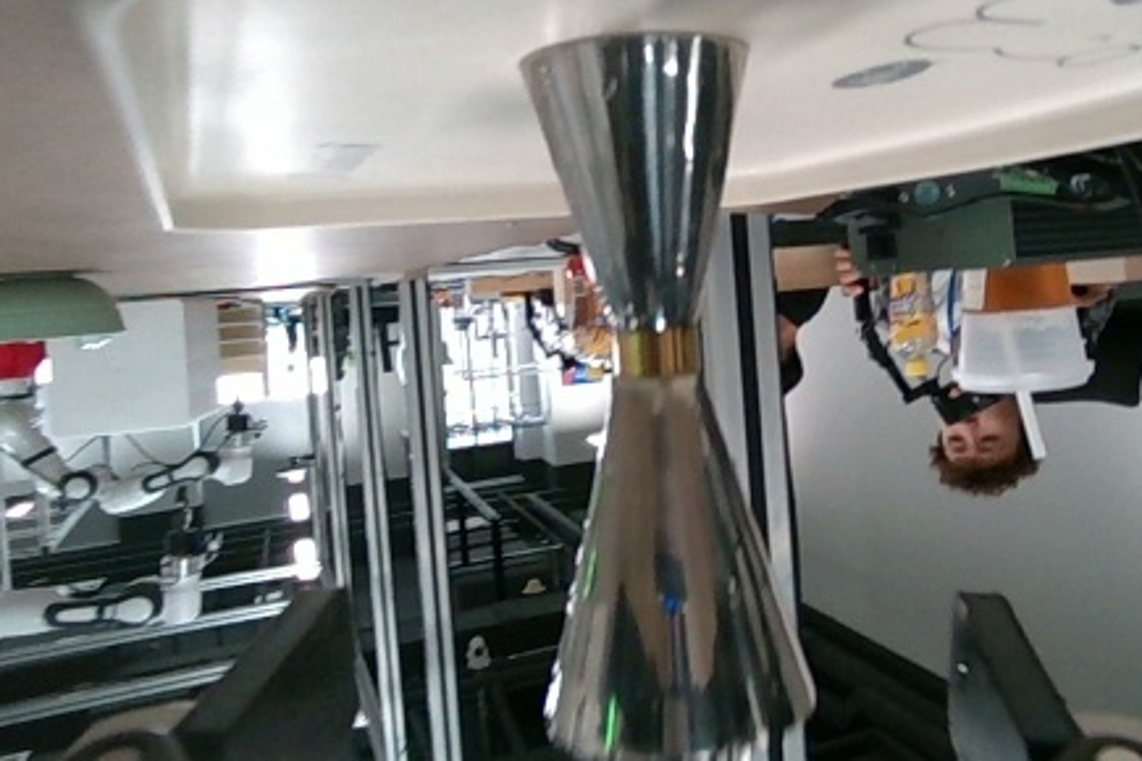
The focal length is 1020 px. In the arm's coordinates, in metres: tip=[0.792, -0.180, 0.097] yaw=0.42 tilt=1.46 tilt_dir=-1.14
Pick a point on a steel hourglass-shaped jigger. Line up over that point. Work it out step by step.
Steel hourglass-shaped jigger: at (655, 389)
Spot straight below the gripper: (649, 620)
Gap right in the image: about 0.004 m
Gap up in the image: about -0.009 m (as if seen from straight overhead; perspective puts the point's pixel above the landing spot)
Image right, in the arm's axes = (cos(yaw), sin(yaw)) = (cos(0.42), sin(0.42)) = (0.913, 0.408)
Image up, in the arm's axes = (-sin(yaw), cos(yaw)) = (-0.408, 0.913)
Move = gap right * image right + gap up * image up = 0.004 * (0.913, 0.408) + (-0.009) * (-0.408, 0.913) = (0.007, -0.007) m
Target = tip + move = (0.792, -0.180) + (0.007, -0.007) = (0.799, -0.187) m
Distance to move = sqrt(0.007^2 + (-0.007)^2) = 0.010 m
Lined up to begin with (within 0.02 m)? 0.010 < 0.02, so yes
